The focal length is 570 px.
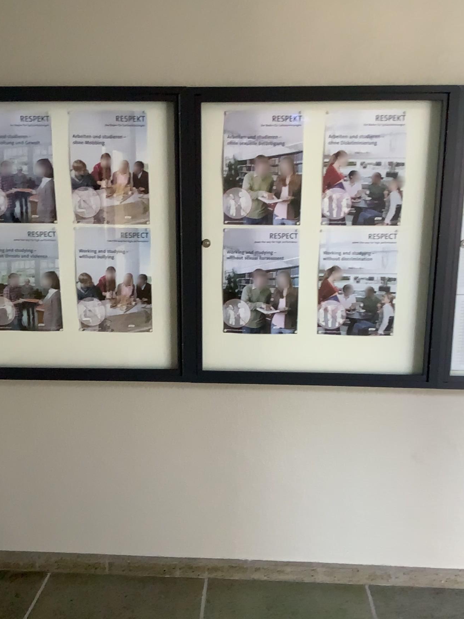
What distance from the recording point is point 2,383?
236 centimetres

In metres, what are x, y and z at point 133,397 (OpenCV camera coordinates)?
(-0.41, 0.36, 2.35)

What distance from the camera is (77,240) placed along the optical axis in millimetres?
2219

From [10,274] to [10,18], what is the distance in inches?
37.8

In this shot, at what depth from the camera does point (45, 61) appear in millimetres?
2087

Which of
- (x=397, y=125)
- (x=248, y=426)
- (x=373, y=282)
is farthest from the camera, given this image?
(x=248, y=426)

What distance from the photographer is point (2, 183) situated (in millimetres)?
2187

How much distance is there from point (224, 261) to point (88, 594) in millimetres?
1458

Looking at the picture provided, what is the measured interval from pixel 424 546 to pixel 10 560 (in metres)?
1.78

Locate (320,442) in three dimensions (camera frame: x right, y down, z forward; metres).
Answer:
(0.36, 0.55, 2.35)

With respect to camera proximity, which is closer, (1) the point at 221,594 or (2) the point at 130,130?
(2) the point at 130,130

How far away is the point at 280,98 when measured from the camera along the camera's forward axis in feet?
6.70

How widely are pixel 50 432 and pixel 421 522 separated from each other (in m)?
1.60

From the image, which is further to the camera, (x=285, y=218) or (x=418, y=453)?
(x=418, y=453)

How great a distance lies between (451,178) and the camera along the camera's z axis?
2.03 metres

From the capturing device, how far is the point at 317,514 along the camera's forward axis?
242cm

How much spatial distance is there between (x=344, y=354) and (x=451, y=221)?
2.13ft

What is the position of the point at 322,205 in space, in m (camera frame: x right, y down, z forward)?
(0.35, -0.40, 2.15)

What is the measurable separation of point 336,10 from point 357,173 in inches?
22.8

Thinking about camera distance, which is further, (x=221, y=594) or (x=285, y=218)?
(x=221, y=594)

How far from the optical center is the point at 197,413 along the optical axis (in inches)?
92.7

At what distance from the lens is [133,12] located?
2.04 metres

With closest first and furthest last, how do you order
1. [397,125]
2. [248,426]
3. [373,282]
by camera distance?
1. [397,125]
2. [373,282]
3. [248,426]
